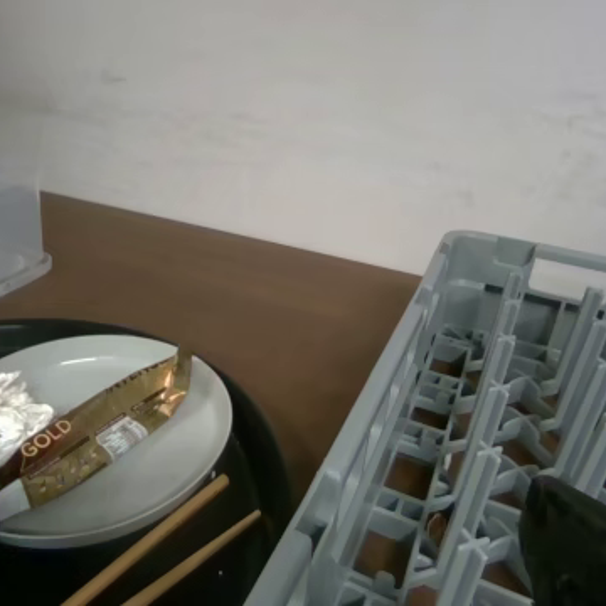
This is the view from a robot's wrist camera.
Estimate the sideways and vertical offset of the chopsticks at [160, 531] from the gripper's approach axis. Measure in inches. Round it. It's 2in to the left and 6in down.
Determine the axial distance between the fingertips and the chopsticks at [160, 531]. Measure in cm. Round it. 14cm ahead.
